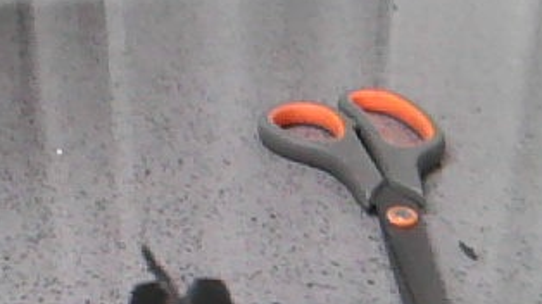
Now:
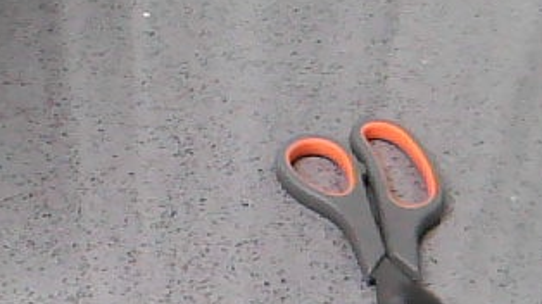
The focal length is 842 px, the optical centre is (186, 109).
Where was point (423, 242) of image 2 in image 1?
[427, 180]
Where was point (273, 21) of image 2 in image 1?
[251, 41]
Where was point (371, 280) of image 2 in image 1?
[371, 207]
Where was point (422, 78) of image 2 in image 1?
[409, 71]
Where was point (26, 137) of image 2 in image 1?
out of view
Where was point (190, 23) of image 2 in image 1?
[166, 45]
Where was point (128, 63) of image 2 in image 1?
[101, 72]
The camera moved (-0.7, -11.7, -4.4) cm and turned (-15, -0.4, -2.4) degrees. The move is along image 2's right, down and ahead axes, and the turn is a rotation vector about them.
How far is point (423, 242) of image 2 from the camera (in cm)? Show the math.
Same point in image 1: (427, 180)
Lens distortion: small
With the camera's turn undone = (427, 180) rotated by (15, 0.4, 2.4) degrees = (437, -32)
Parallax in y = -32 - 242 = -274 px
Pixels from centre = -32 - 109 = -141 px
Depth = (focal length × move down - pixels from centre × move ahead) / parallax = (842 × (-11.7) - (-141) × (-4.4)) / (-274) = (-9851.4 - 620.4) / (-274) = -10471.8 / (-274) = 38.2 cm
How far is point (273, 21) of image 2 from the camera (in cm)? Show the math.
Same point in image 1: (251, 41)
Lens distortion: small
With the camera's turn undone = (251, 41) rotated by (15, 0.4, 2.4) degrees = (269, -188)
Parallax in y = -188 - 21 = -209 px
Pixels from centre = -188 - 109 = -297 px
Depth = (focal length × move down - pixels from centre × move ahead) / parallax = (842 × (-11.7) - (-297) × (-4.4)) / (-209) = (-9851.4 - 1306.8) / (-209) = -11158.2 / (-209) = 53.4 cm
